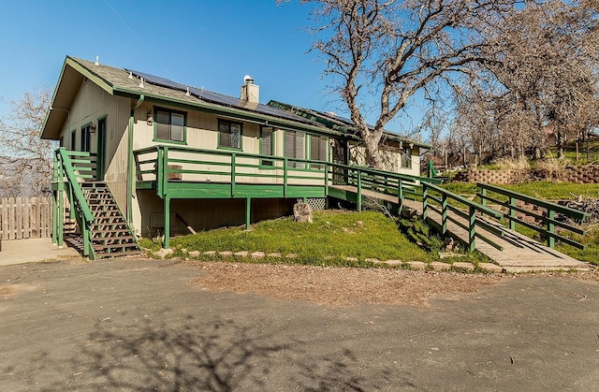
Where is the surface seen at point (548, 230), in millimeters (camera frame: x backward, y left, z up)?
(-7734, -5688, -790)

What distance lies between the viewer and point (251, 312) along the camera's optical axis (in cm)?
439

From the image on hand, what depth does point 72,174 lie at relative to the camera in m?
9.30

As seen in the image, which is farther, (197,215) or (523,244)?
(197,215)

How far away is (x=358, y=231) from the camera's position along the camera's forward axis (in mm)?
9156

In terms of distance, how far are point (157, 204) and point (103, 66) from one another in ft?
19.8

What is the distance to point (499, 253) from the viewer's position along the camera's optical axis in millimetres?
7293

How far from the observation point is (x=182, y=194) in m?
8.87

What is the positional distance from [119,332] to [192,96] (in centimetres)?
925

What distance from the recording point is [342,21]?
14.1 meters

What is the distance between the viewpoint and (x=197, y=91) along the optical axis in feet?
43.4

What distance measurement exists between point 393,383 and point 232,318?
213 cm

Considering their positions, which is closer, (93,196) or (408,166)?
(93,196)

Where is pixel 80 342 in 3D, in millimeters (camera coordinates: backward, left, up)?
(-3459, 2238, -1499)

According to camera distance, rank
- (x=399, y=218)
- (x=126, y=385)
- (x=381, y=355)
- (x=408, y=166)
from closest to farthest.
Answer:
(x=126, y=385) < (x=381, y=355) < (x=399, y=218) < (x=408, y=166)

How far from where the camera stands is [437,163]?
43.2 meters

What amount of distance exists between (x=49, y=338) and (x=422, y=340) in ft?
12.9

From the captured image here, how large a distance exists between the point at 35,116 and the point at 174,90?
13801mm

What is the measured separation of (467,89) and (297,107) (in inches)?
336

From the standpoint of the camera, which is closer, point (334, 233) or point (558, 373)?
point (558, 373)

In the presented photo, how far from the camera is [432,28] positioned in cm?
1407

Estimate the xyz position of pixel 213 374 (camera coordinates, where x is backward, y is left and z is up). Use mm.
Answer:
(-2811, 710, -1481)

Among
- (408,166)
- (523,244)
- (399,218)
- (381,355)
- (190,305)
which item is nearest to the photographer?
(381,355)
